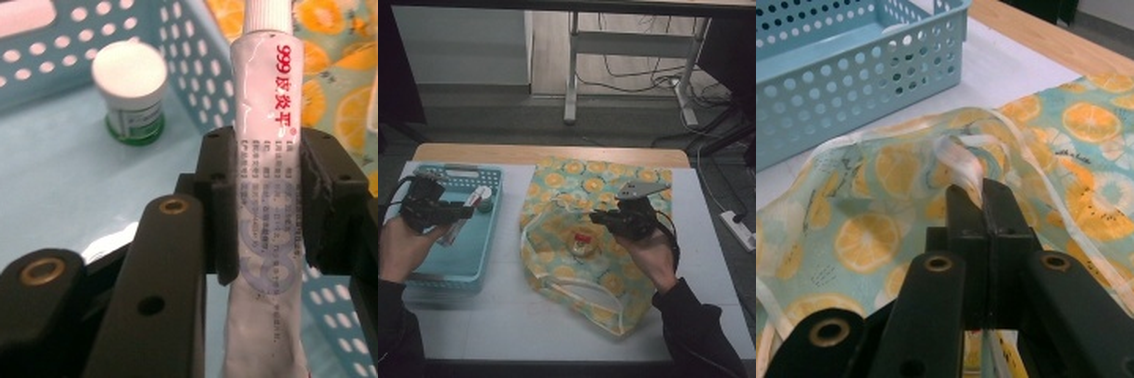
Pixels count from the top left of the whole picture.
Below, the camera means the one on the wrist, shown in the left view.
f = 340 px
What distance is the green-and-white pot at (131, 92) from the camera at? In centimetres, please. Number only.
19.4
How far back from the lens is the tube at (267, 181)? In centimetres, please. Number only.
9.6
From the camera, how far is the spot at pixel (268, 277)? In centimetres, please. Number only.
9.5
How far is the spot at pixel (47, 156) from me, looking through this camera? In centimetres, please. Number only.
23.7
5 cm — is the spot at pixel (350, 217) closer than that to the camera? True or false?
false
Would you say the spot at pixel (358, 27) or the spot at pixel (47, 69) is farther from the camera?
spot at pixel (358, 27)
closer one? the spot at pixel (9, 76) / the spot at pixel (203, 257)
spot at pixel (203, 257)
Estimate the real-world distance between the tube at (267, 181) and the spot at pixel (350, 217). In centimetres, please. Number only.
2.6
